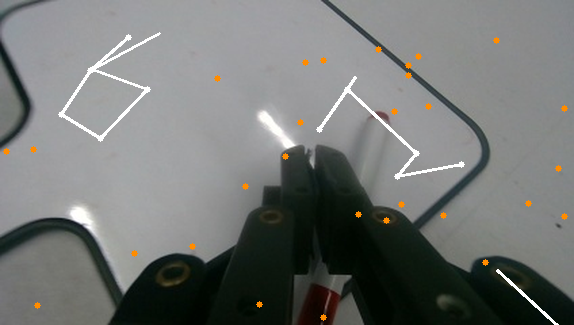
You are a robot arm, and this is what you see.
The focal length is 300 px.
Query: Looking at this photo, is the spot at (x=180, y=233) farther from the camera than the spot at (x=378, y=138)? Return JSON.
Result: {"answer": false}
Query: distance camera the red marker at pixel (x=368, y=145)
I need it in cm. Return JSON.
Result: {"answer_cm": 13.0}
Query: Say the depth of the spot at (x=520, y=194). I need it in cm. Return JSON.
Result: {"answer_cm": 12.9}
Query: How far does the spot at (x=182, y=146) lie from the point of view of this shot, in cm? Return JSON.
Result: {"answer_cm": 12.3}
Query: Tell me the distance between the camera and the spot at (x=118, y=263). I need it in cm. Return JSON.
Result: {"answer_cm": 10.1}
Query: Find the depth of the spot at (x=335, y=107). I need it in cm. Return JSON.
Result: {"answer_cm": 13.9}
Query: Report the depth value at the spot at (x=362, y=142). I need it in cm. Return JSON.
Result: {"answer_cm": 13.1}
